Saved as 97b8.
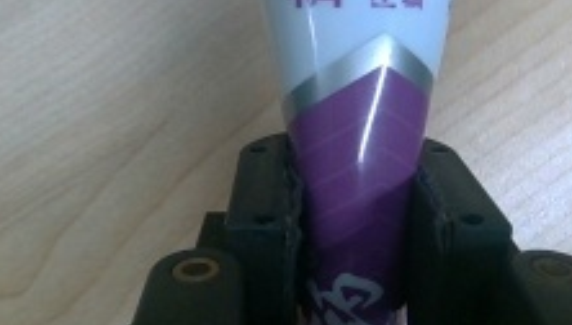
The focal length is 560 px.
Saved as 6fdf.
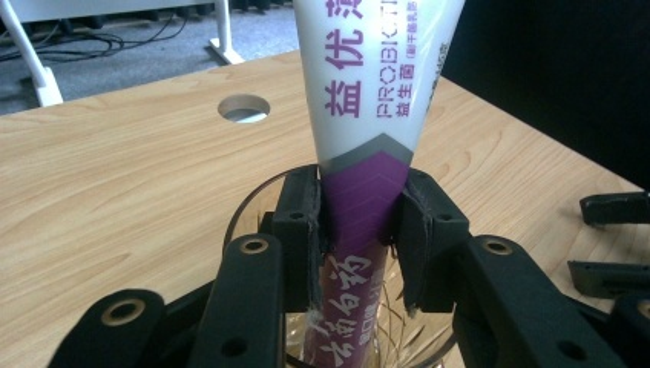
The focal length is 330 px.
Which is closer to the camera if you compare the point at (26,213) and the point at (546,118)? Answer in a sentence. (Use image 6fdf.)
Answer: Comparing how far the point at (26,213) and the point at (546,118) are from the camera, the nearer is the point at (26,213).
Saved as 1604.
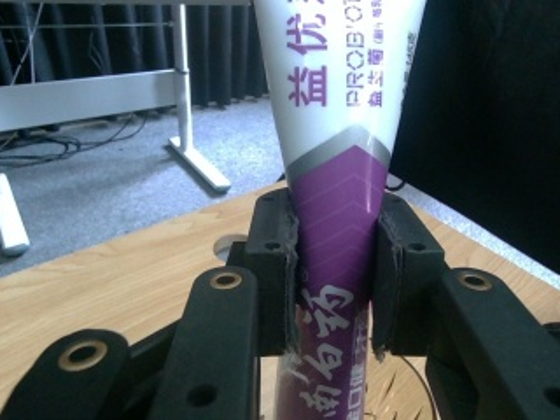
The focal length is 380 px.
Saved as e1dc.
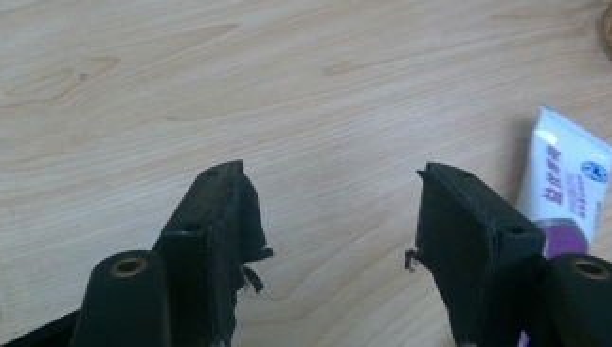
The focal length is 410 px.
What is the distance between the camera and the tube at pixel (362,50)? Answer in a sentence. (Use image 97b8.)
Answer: Measured from the camera, the tube at pixel (362,50) is 8.3 cm away.
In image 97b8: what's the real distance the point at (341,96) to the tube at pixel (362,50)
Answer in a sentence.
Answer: As the crow flies, the point at (341,96) to the tube at pixel (362,50) is 0.7 cm.
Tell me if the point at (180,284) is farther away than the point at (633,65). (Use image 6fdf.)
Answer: no
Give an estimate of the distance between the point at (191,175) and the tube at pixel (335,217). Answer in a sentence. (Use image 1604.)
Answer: The distance separating the point at (191,175) and the tube at pixel (335,217) is roughly 159.2 cm.
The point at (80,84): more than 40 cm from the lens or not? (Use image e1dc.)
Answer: no
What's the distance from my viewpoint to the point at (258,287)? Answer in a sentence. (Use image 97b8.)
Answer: Seen from the camera, the point at (258,287) lies at a depth of 7.8 cm.
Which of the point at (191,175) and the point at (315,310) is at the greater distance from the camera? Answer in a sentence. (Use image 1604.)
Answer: Depth comparison of the point at (191,175) and the point at (315,310): the farther is the point at (191,175).
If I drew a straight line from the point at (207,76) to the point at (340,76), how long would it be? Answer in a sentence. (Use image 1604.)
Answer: The distance separating the point at (207,76) and the point at (340,76) is roughly 221.1 cm.
